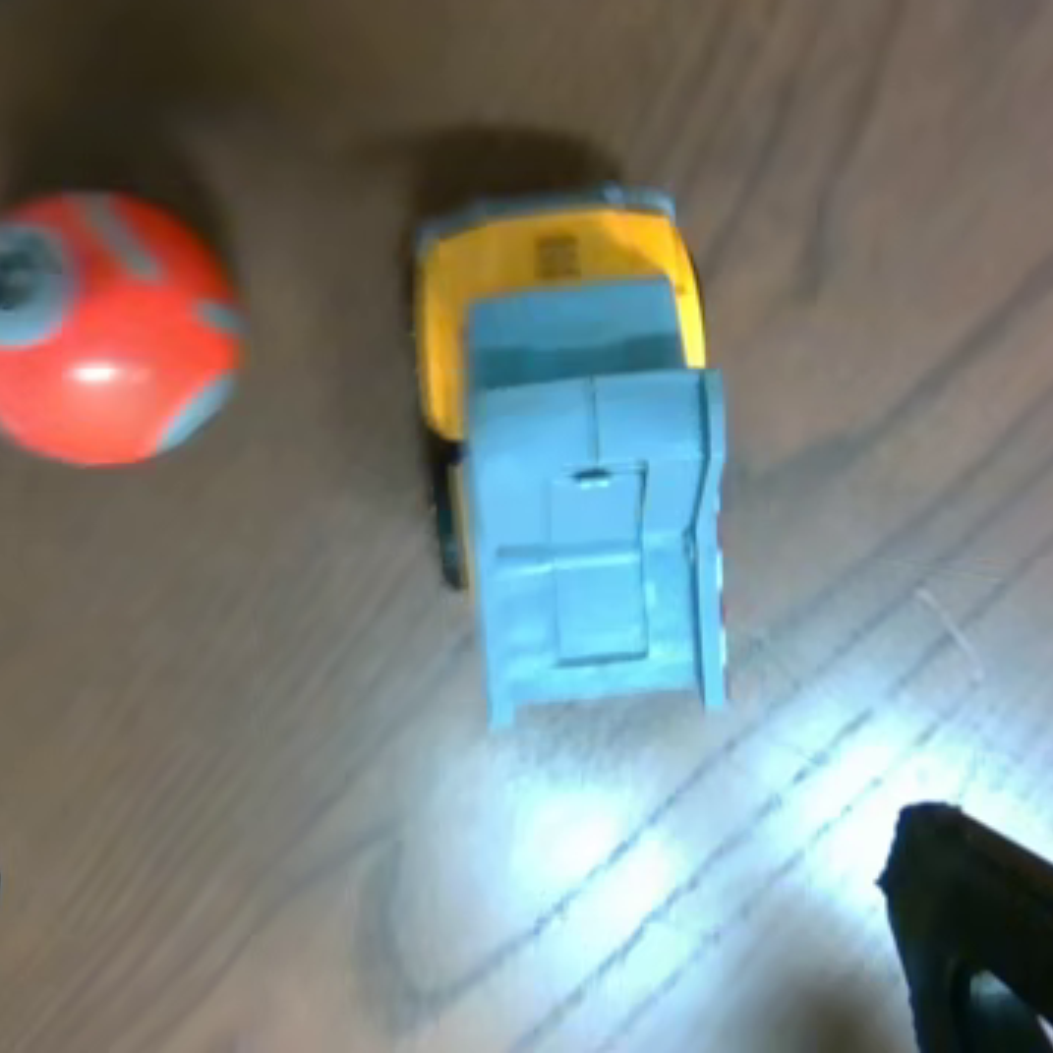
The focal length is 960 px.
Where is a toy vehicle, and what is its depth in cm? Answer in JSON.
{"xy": [567, 379], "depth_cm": 16.7}
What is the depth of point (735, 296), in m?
0.232
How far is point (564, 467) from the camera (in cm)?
16.6
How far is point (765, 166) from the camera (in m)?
0.226
